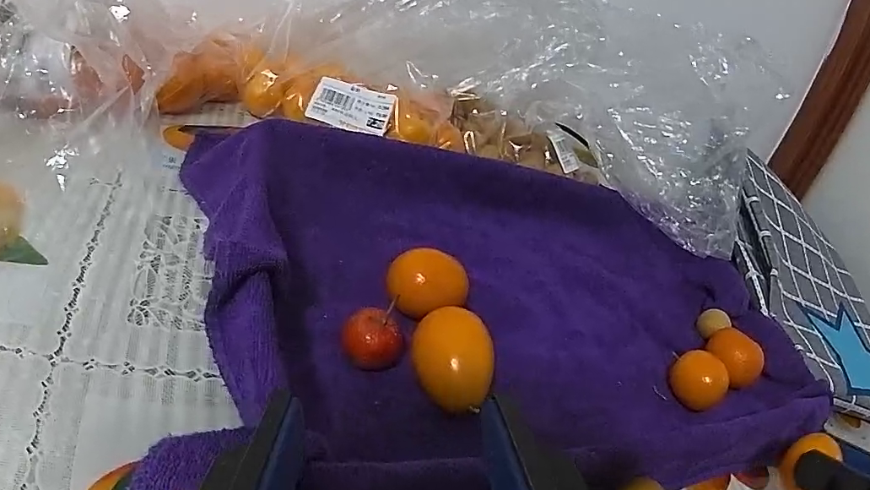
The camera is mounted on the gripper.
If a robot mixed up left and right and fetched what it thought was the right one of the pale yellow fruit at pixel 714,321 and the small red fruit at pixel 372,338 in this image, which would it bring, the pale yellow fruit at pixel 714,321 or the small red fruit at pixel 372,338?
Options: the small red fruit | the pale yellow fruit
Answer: the small red fruit
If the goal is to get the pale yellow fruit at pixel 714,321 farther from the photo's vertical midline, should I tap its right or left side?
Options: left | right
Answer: left
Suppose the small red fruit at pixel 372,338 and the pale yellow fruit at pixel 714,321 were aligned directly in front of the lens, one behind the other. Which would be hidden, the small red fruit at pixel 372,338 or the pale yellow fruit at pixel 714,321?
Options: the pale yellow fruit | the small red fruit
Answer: the pale yellow fruit
